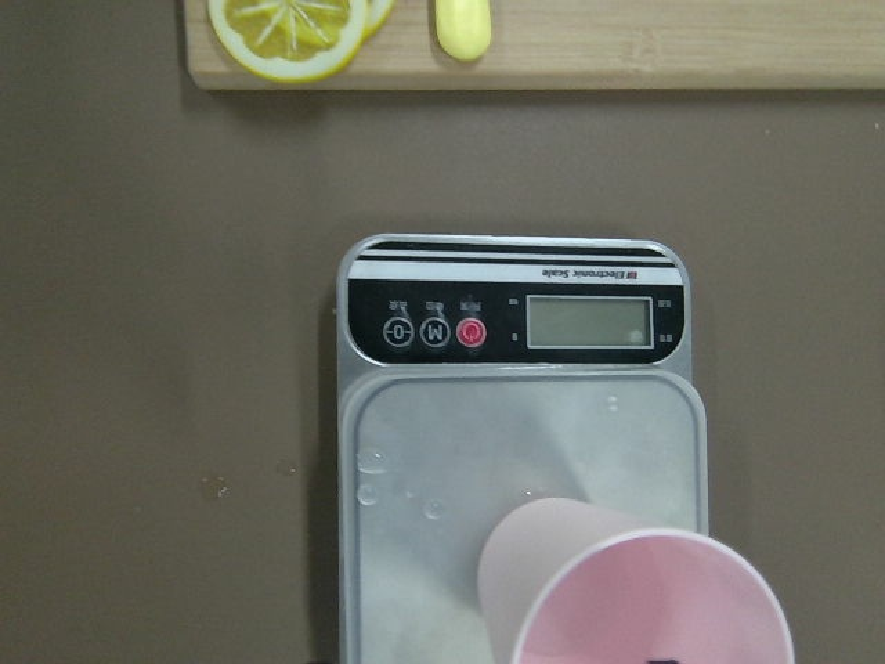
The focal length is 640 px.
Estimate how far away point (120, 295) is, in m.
0.257
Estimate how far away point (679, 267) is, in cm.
27.2
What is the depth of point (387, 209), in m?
0.274
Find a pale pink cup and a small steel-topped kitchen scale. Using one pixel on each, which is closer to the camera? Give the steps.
Pale pink cup: pixel (650, 614), depth: about 21.6 cm
Small steel-topped kitchen scale: pixel (515, 370), depth: about 24.9 cm
Comparison: 21.6 < 24.9
Closer to the camera: pale pink cup
